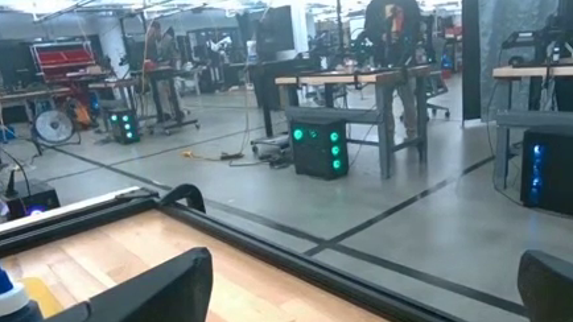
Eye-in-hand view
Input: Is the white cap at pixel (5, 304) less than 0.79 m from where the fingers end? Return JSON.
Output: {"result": true}
